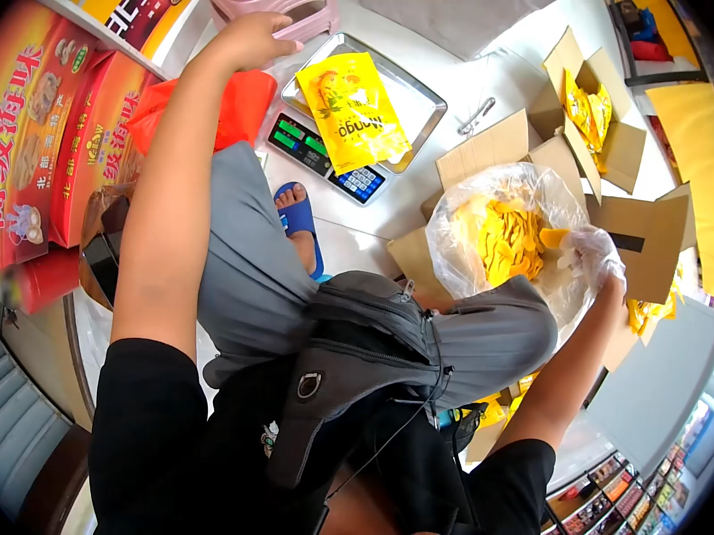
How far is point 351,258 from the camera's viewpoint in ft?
2.353

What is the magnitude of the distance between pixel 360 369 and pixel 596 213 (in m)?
0.915

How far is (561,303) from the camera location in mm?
564

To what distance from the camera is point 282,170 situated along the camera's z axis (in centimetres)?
62.9

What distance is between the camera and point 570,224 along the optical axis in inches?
19.46

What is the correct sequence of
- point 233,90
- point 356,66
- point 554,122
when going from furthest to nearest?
point 554,122 > point 356,66 > point 233,90

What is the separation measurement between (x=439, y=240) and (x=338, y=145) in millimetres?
290

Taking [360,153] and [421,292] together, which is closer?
[360,153]

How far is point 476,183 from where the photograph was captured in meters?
0.464

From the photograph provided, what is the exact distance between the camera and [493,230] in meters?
0.657

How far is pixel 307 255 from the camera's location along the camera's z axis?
597 millimetres

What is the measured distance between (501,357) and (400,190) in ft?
1.607

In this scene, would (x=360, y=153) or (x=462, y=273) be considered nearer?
(x=360, y=153)

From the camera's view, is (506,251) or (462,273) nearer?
(462,273)

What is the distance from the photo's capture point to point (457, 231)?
57.2cm

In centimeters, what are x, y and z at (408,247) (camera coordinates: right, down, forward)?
(11.6, -4.5, 60.8)

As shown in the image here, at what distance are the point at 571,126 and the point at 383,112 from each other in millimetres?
538

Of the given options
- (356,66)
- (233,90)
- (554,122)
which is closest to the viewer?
(233,90)

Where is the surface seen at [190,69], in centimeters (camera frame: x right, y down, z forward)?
(-14.0, -17.0, 15.7)

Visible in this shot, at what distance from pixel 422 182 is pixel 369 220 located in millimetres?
181

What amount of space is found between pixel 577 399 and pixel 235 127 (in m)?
0.665

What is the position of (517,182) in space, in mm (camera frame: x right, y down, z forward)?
(335, -174, 485)

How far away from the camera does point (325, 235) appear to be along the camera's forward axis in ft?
2.287
